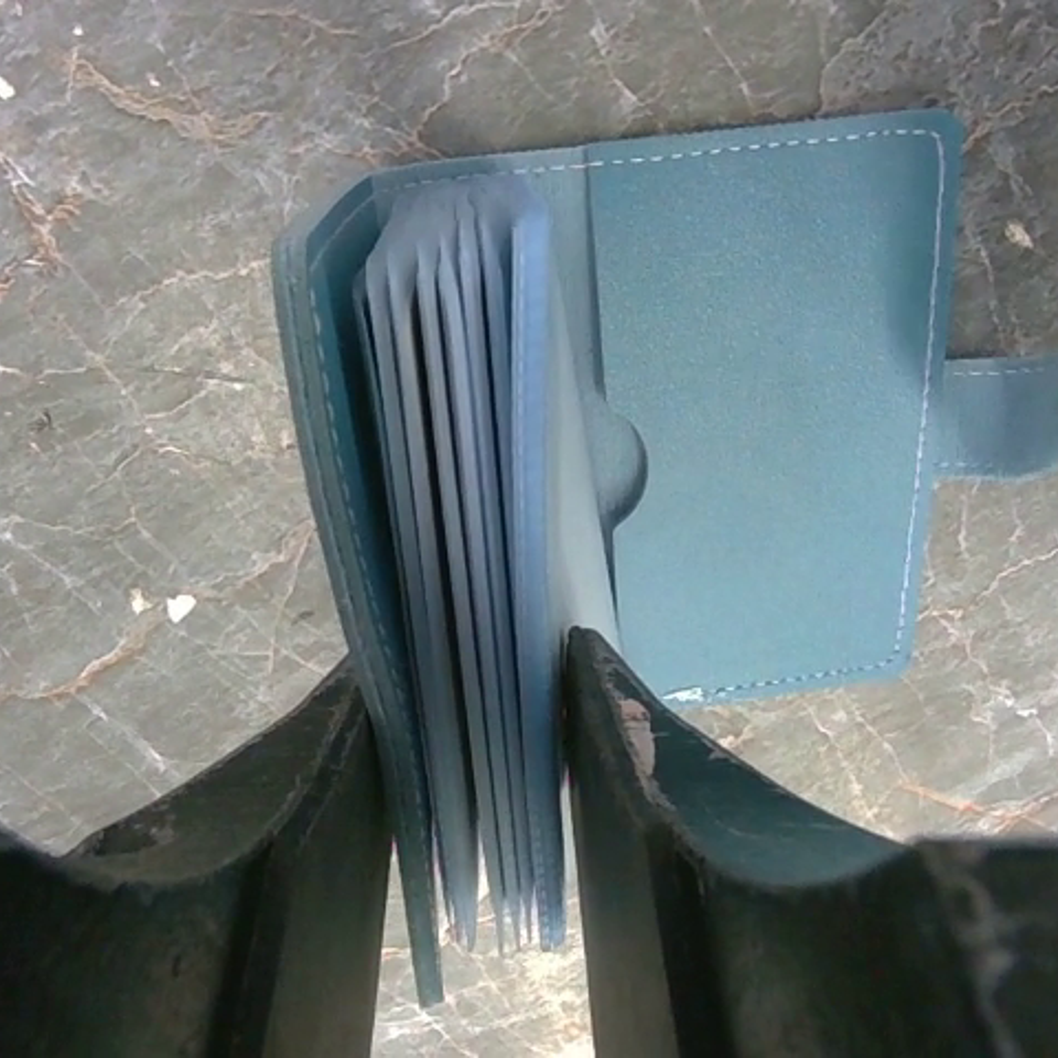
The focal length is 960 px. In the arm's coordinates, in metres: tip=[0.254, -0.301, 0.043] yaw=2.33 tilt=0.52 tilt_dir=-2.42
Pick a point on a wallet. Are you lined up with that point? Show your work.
Wallet: pixel (638, 408)
Spot straight below the gripper: (481, 651)
Gap right in the picture ≈ 0.028 m
Gap up in the picture ≈ 0.031 m
Picture right, in the arm's axes = (cos(yaw), sin(yaw)) = (cos(2.33), sin(2.33)) = (-0.688, 0.725)
Picture up, in the arm's axes = (-sin(yaw), cos(yaw)) = (-0.725, -0.688)
Move = gap right × picture right + gap up × picture up = 0.028 × (-0.688, 0.725) + 0.031 × (-0.725, -0.688) = (-0.042, -0.001) m
Target = tip + move = (0.254, -0.301) + (-0.042, -0.001) = (0.212, -0.302) m
Distance to move = √((-0.042)² + (-0.001)²) = 0.042 m
Lined up (within 0.02 m)? 0.042 ≥ 0.02, so no
